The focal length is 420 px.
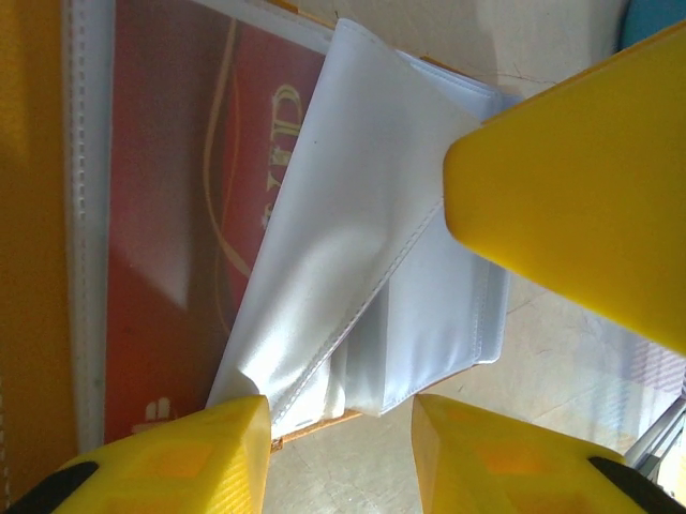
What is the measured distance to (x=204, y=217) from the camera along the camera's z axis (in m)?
0.081

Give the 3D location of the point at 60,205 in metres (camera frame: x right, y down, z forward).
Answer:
(-0.043, -0.008, 0.065)

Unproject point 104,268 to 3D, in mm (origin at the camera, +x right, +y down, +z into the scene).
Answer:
(-39, 2, 70)

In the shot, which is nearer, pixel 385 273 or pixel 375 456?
pixel 385 273

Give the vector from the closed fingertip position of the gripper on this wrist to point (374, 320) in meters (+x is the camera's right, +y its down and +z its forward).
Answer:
(0.009, -0.019, 0.019)

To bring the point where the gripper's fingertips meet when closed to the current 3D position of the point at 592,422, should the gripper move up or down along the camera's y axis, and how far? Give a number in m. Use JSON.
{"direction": "down", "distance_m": 0.084}

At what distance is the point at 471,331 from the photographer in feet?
0.484

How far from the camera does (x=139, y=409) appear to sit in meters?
0.078

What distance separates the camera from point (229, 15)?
80mm

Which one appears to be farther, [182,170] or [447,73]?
[447,73]

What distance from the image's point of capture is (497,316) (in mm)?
152

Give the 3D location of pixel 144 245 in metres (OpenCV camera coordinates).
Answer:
(-0.034, -0.002, 0.074)

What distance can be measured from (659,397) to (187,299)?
0.583 m

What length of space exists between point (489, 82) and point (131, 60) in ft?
0.415

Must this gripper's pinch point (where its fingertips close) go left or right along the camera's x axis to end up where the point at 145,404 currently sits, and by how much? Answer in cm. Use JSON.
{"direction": "left", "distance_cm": 3.7}

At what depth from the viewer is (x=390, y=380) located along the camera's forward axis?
0.382 feet

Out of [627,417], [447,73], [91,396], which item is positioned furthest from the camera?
[627,417]

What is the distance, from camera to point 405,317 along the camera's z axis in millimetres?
118

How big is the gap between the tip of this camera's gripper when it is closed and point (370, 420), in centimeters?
4.5

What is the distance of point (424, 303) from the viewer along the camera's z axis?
0.124 meters

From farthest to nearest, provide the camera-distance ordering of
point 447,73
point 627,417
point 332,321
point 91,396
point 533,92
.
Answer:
point 627,417, point 533,92, point 447,73, point 332,321, point 91,396

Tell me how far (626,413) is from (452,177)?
42.4 centimetres

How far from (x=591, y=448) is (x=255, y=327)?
62 mm

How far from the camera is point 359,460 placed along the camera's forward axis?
0.133m

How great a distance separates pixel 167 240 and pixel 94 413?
0.107 ft

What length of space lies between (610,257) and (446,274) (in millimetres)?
86

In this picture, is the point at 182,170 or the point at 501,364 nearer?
the point at 182,170
